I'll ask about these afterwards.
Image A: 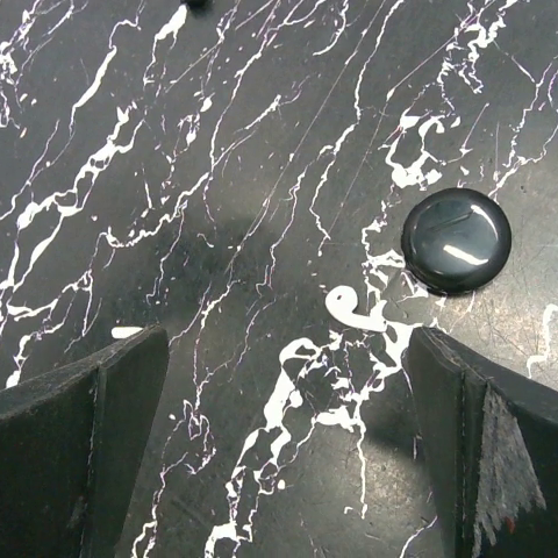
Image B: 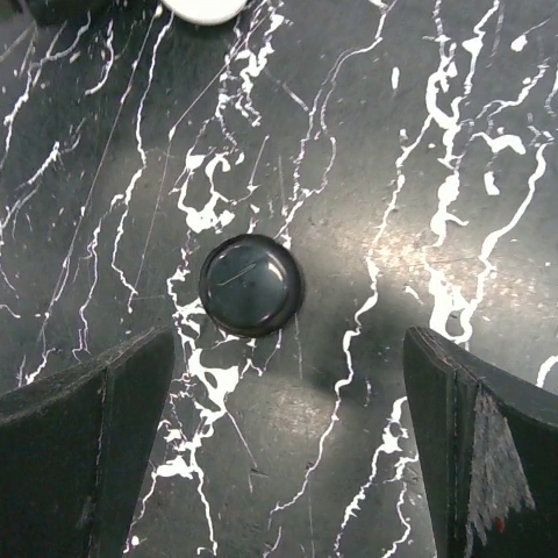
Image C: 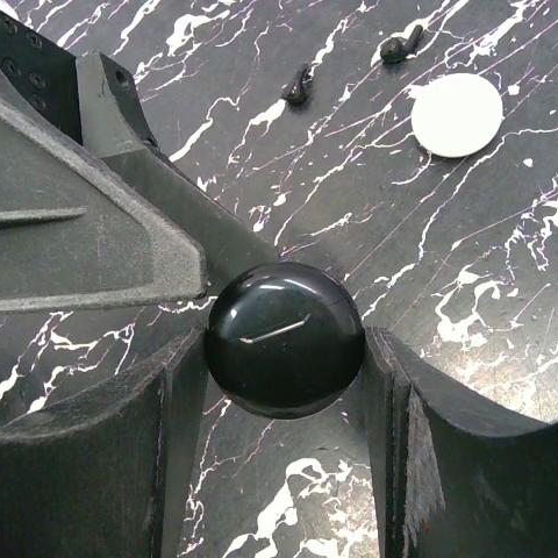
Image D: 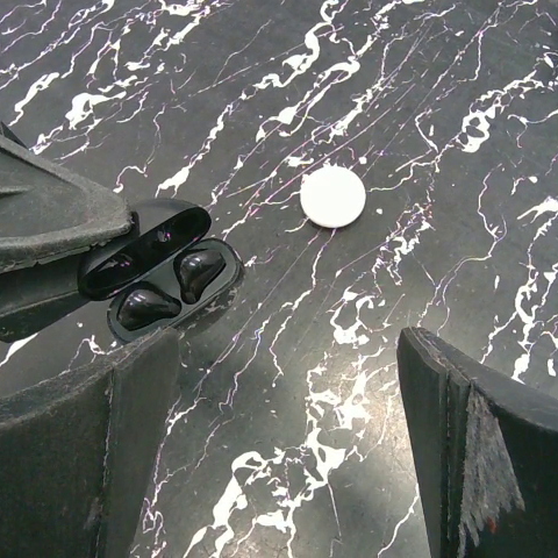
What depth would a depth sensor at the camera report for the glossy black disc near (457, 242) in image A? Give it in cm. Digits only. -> 20.5
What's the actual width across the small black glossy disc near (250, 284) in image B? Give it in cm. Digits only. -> 4.9
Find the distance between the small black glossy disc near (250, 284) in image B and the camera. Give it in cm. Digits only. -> 20.9
